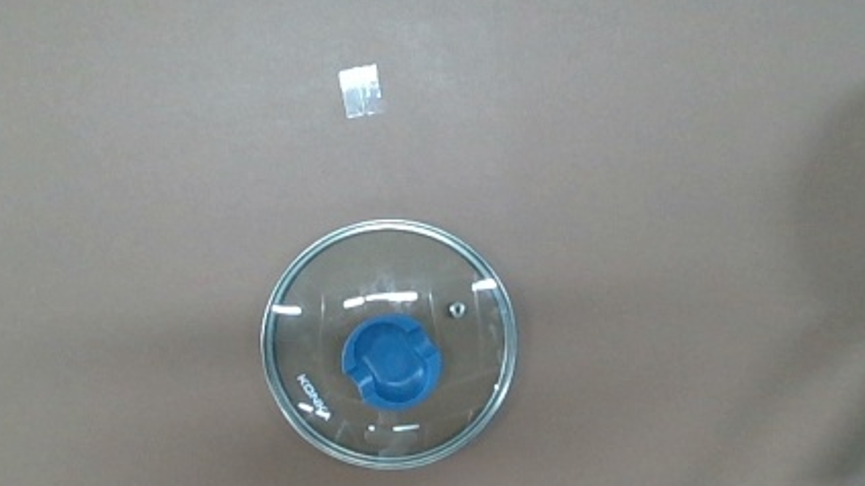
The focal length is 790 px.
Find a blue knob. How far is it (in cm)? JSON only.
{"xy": [391, 360], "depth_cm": 48.7}
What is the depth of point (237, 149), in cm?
51.3
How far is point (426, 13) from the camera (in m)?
0.499
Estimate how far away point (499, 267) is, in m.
0.528
